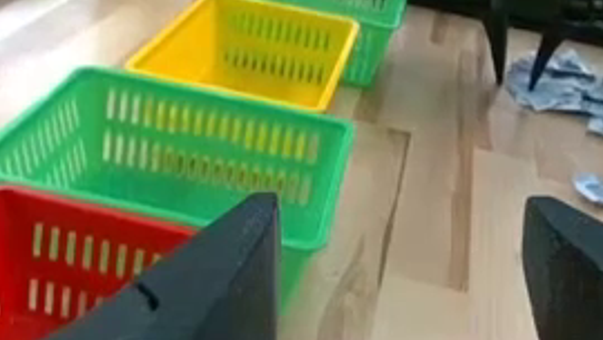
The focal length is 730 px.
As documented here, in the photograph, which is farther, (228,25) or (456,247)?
(228,25)

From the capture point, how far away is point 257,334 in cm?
9.0

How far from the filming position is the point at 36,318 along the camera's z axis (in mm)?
308

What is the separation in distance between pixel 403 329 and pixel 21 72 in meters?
0.28

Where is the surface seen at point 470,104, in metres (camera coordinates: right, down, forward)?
(0.106, -0.042, 0.448)

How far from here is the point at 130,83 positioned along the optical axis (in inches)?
14.65

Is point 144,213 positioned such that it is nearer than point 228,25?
Yes

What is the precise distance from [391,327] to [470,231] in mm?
75

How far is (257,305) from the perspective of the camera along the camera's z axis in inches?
3.51

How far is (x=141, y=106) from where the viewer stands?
0.38m

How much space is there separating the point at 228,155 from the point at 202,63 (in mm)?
124

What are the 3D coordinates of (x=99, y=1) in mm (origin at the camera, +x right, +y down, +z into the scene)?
(-147, -124, 528)

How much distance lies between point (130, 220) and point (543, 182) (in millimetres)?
222

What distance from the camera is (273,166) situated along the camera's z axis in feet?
1.22

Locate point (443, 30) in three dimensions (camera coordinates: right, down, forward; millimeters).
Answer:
(107, -105, 533)

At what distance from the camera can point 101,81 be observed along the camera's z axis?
14.68 inches

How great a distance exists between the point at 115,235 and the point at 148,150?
4.23 inches

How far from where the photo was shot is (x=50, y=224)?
29.0 centimetres

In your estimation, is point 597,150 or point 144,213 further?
point 597,150

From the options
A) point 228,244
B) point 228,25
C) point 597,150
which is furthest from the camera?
point 228,25

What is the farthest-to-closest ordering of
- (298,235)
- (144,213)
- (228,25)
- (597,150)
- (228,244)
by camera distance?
(228,25) → (597,150) → (298,235) → (144,213) → (228,244)

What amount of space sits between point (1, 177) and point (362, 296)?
155 mm

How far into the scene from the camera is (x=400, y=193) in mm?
373
